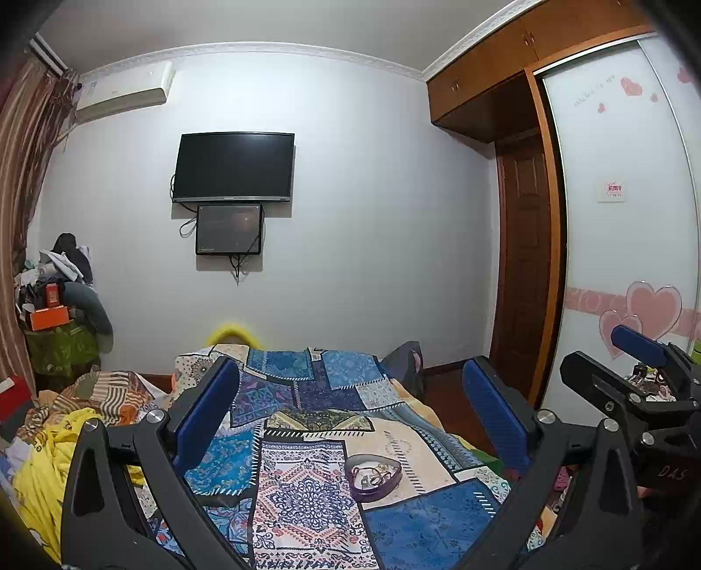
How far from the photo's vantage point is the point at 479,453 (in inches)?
17.12

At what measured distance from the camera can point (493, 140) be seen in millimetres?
1894

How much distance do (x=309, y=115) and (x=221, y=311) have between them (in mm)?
1375

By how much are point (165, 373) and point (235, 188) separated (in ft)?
4.12

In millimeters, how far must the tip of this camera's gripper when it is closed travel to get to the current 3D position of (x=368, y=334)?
1717

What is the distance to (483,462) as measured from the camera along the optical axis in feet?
1.30

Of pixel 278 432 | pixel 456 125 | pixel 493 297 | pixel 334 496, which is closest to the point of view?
pixel 334 496

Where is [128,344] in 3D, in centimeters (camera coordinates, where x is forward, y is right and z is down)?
(127.7, -145.5, 40.4)

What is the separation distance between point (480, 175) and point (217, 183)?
6.714 ft

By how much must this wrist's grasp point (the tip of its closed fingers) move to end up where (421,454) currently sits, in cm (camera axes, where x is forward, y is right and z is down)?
(30.8, 13.8, 30.0)

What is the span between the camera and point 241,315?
1531mm

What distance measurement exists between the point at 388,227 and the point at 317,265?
54.4cm

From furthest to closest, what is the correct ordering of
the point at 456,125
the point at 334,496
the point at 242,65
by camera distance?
the point at 456,125
the point at 242,65
the point at 334,496

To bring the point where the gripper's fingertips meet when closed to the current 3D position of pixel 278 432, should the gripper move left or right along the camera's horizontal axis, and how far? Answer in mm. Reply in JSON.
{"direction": "left", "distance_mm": 152}

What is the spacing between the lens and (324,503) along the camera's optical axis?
31.7cm

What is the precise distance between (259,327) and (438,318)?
1.31 m

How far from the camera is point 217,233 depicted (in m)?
1.37

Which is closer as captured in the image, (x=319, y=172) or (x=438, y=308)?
(x=319, y=172)

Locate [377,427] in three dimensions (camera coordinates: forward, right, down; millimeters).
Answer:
(551, 59, 330)

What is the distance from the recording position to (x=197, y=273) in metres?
1.42

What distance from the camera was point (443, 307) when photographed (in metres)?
2.00

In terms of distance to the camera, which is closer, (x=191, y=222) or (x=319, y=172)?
(x=191, y=222)

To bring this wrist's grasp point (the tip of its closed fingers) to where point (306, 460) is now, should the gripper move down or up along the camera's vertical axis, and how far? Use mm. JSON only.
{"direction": "down", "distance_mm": 297}

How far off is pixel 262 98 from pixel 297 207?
0.82m

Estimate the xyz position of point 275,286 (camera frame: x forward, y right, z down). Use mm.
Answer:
(1582, -455, 21)

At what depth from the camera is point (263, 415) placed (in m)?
0.60

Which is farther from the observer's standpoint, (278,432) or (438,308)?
(438,308)
